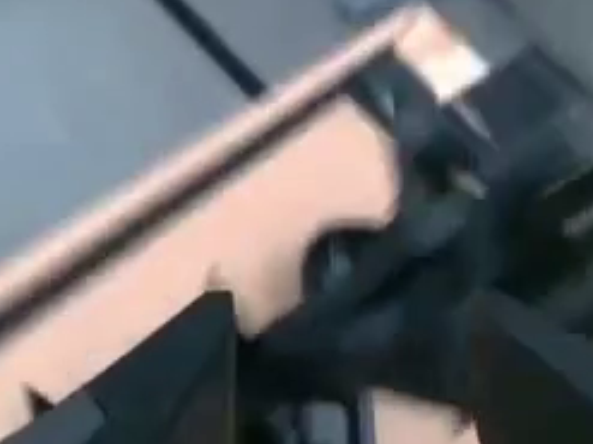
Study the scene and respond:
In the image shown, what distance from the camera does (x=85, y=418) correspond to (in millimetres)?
68

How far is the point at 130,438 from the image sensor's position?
65 millimetres

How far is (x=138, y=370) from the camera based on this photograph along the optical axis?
0.259 ft

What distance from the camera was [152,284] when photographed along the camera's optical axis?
1.381 ft

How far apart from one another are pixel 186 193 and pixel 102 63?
123.6 centimetres

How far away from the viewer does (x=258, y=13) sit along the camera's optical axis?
1.92 m

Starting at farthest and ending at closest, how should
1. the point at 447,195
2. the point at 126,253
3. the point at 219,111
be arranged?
1. the point at 219,111
2. the point at 126,253
3. the point at 447,195

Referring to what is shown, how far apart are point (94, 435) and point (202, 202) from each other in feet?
1.32

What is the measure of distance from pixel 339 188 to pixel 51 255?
18.9 centimetres

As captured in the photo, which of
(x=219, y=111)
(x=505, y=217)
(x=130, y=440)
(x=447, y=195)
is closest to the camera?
(x=130, y=440)

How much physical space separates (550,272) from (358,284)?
0.233ft

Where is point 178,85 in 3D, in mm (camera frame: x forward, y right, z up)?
(1692, -259, 301)

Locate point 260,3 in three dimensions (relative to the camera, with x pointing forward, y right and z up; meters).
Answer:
(1.941, -0.092, 0.551)

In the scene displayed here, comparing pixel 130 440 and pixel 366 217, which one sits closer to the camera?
pixel 130 440

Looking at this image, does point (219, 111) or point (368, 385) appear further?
point (219, 111)

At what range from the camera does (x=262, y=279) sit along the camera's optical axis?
17.88 inches

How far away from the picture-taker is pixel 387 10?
2.15 meters

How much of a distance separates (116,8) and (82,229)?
1.38 metres

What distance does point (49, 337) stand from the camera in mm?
383

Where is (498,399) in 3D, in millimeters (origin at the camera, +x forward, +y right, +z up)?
(94, 24, -21)

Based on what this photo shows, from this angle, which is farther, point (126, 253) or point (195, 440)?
point (126, 253)

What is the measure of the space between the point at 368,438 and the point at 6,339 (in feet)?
0.62

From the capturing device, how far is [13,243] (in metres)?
1.35
